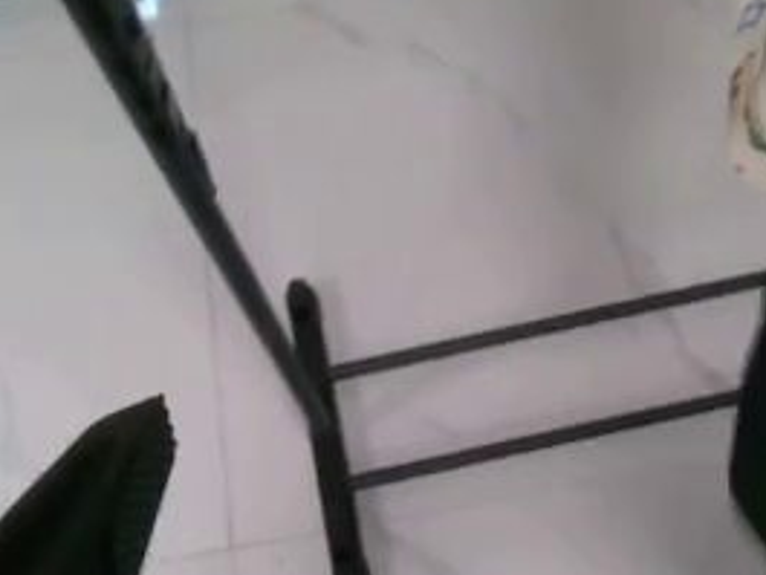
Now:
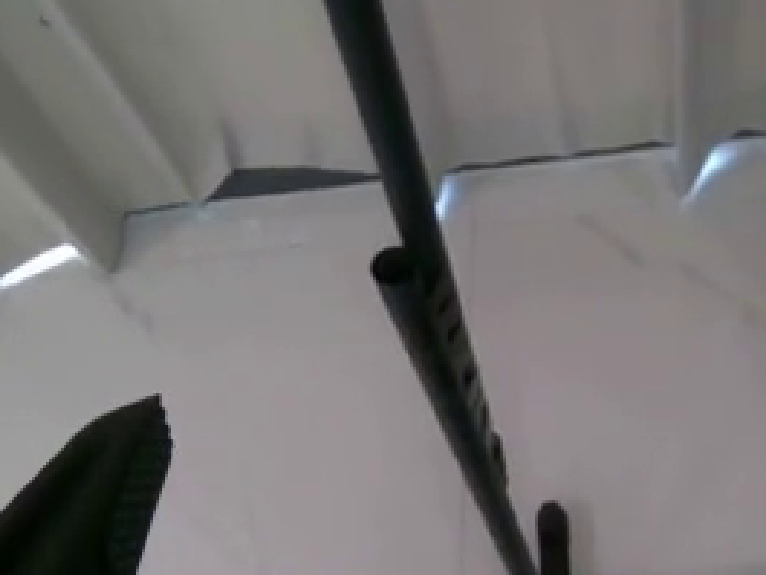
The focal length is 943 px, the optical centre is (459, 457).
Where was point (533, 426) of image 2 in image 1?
[272, 213]
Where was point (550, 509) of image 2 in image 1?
[297, 287]
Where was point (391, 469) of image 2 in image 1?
[129, 273]
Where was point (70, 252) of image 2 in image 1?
out of view
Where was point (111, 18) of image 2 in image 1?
out of view
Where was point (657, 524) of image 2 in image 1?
[404, 290]
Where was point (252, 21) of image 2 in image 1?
out of view
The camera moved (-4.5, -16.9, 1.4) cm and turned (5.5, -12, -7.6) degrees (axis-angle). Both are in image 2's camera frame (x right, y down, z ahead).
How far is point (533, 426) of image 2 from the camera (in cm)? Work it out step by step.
Same point in image 1: (272, 213)
Lens distortion: small
With the camera's turn undone = (272, 213) rotated by (-5.5, 12, 7.6) degrees = (500, 302)
Shift in y = 302 - 426 = -124 px
Pixels from centre = 302 - 457 = -155 px
Depth = (focal length * move down - pixels from centre * move ahead) / shift = (943 * (-16.9) - (-155) * 1.4) / (-124) = (-15936.7 - (-217)) / (-124) = -15719.7 / (-124) = 126.8 cm
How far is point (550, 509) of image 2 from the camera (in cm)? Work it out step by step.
Same point in image 1: (297, 287)
Lens distortion: small
With the camera's turn undone = (297, 287) rotated by (-5.5, 12, 7.6) degrees = (514, 374)
Shift in y = 374 - 509 = -135 px
Pixels from centre = 374 - 457 = -83 px
Depth = (focal length * move down - pixels from centre * move ahead) / shift = (943 * (-16.9) - (-83) * 1.4) / (-135) = (-15936.7 - (-116.2)) / (-135) = -15820.5 / (-135) = 117.2 cm
